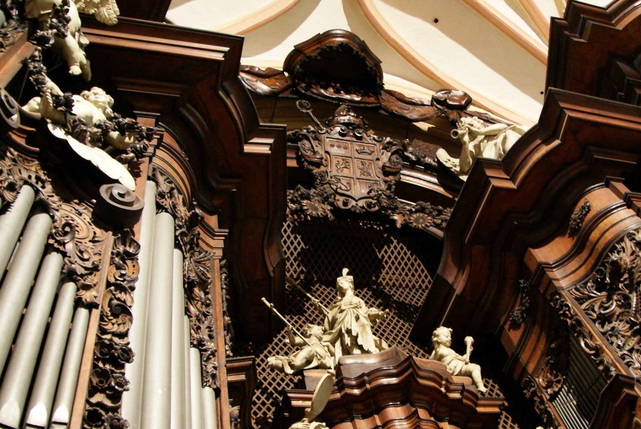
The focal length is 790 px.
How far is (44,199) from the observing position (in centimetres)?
397

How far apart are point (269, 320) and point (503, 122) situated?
15.6 feet

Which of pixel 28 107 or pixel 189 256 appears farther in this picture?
pixel 189 256

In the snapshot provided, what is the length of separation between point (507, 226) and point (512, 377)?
1.45 m

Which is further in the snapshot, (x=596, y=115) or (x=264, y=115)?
(x=264, y=115)

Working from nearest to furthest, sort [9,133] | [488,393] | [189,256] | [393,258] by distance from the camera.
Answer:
[9,133], [189,256], [488,393], [393,258]

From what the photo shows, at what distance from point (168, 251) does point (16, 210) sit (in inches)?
45.7

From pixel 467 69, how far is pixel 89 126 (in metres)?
8.72

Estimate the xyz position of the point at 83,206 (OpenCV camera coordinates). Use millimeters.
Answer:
(-1252, -41, 4302)

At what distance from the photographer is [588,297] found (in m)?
6.37

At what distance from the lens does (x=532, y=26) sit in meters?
12.2

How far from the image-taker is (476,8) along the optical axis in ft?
40.9

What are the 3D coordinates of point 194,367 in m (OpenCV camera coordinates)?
(-0.72, 0.87, 4.56)

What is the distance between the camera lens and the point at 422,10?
1291cm

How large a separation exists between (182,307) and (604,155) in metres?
4.17

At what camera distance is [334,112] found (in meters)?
9.95

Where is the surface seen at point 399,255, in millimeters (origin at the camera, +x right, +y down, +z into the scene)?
(870, 454, 8643)

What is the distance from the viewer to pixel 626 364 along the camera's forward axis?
5.67m

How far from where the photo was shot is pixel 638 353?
5667mm

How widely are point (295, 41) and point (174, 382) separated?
9.01 meters

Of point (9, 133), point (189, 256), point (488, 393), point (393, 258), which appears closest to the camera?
point (9, 133)

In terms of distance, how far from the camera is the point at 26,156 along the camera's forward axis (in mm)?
4168

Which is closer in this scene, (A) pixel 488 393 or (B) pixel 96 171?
(B) pixel 96 171
